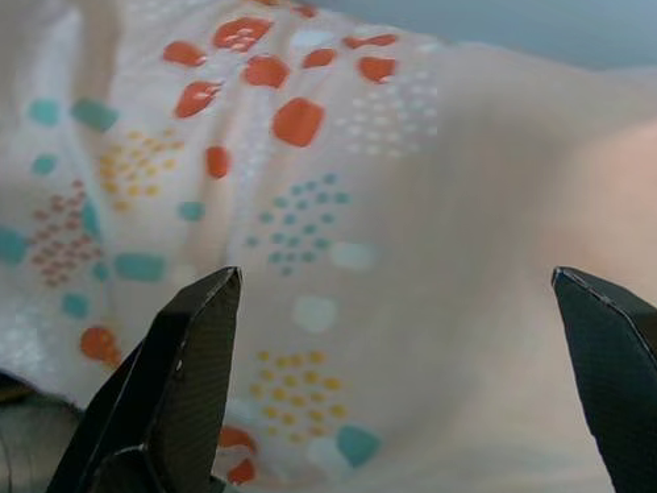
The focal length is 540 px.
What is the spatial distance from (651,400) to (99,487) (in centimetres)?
7.4

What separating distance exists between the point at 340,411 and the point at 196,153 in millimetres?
145

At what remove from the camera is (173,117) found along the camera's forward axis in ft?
0.96

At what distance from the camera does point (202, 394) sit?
8.6 centimetres

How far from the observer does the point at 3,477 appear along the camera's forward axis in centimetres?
33.6

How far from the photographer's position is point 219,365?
0.10 metres

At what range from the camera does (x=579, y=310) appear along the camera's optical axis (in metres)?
0.10

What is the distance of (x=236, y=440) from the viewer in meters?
0.26

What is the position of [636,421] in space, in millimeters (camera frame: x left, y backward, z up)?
(-46, -79, -26)

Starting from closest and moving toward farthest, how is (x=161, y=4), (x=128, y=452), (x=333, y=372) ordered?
(x=128, y=452) → (x=333, y=372) → (x=161, y=4)

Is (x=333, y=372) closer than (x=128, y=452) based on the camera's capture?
No

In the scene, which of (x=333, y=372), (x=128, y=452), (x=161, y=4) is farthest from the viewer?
(x=161, y=4)

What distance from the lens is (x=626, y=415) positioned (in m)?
0.08

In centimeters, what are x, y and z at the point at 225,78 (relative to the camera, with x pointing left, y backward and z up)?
(5.7, -29.5, 9.4)

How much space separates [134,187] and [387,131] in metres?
0.13

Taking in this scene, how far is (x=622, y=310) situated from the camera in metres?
0.09

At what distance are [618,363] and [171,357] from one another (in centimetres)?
7.0

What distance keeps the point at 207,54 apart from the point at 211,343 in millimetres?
259

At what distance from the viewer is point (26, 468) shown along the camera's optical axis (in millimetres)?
336

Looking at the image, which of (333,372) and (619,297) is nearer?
(619,297)

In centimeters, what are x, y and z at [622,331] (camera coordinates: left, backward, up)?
(-4.7, -8.4, -1.4)

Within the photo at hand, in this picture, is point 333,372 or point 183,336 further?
point 333,372
